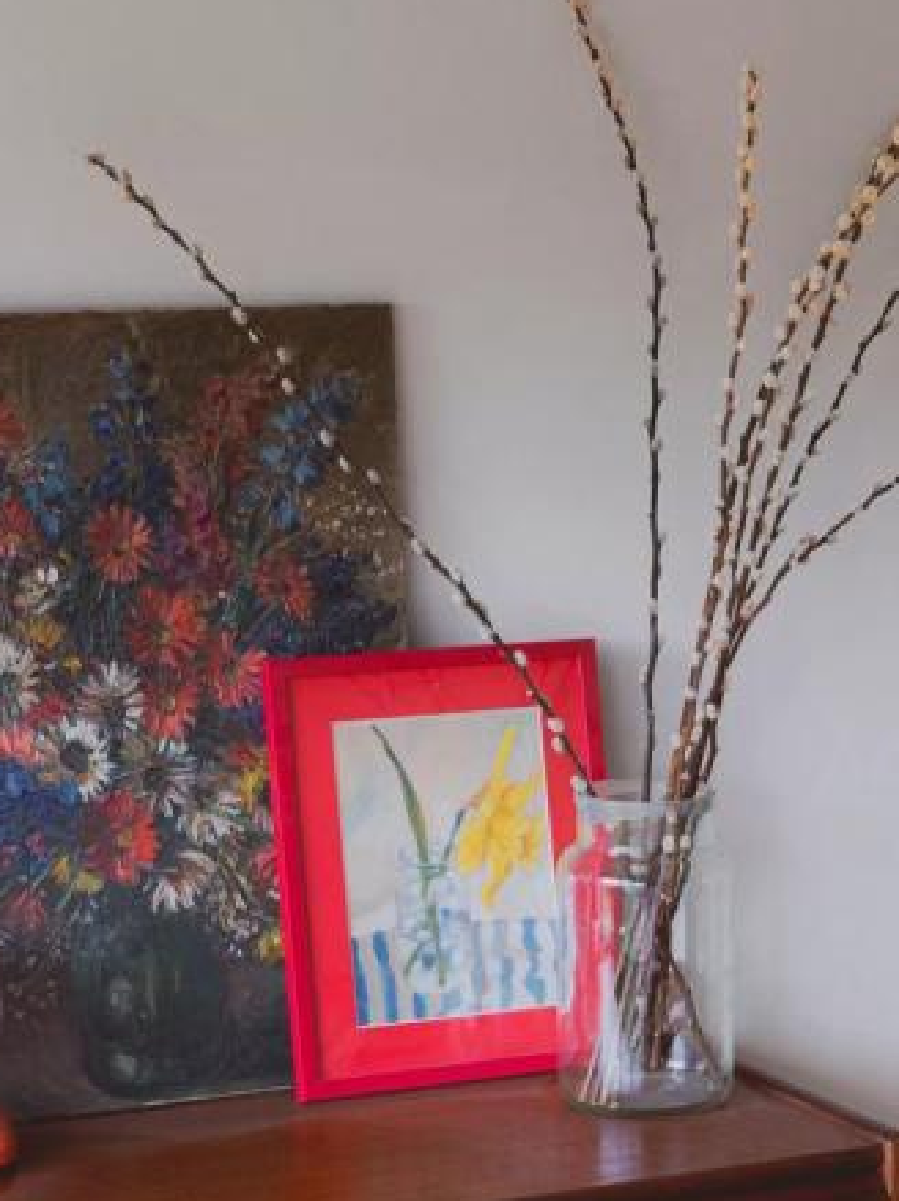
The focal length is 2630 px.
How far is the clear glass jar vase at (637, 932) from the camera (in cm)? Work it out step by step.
Edge pixels: (641, 798), (641, 1114)
Physical size ~ 26.1 cm
Apparent size = 1114 - 798 = 316 px
Distance = focal length * physical size / apparent size = 2630 * 26.1 / 316 = 217.2 cm
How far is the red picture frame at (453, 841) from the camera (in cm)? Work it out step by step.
Edge pixels: (430, 649), (430, 1087)
Physical size ~ 37.0 cm
Apparent size = 1087 - 649 = 438 px
Distance = focal length * physical size / apparent size = 2630 * 37.0 / 438 = 222.2 cm
